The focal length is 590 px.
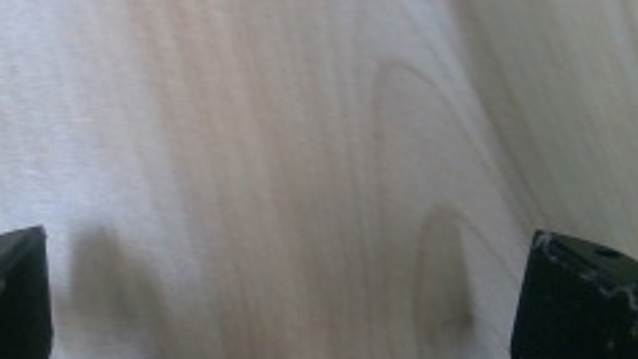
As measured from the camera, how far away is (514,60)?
0.122 metres

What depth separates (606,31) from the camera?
12.5 centimetres

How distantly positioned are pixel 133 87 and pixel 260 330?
0.173 feet

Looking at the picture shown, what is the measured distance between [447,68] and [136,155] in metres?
0.062

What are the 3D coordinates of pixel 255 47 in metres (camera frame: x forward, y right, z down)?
(0.115, -0.013, -0.025)

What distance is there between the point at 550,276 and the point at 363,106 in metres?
0.047

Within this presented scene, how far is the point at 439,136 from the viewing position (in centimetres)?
11.8

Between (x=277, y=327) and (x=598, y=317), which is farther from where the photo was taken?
(x=277, y=327)

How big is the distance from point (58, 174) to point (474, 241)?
81 mm

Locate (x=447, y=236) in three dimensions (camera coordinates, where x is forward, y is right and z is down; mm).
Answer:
(117, 24, 11)

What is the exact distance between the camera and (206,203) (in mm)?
111

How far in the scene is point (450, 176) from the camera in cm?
11.8

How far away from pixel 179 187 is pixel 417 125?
0.154 feet

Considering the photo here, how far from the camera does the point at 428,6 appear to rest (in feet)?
0.395

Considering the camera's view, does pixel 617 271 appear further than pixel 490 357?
No

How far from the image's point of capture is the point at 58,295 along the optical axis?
0.105m

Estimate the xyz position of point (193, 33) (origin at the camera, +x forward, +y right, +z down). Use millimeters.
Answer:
(113, -24, -28)

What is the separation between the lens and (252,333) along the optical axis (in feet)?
0.360

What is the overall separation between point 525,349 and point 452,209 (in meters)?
0.032

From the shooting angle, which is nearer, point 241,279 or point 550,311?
point 550,311

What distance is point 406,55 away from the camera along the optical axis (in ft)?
0.390
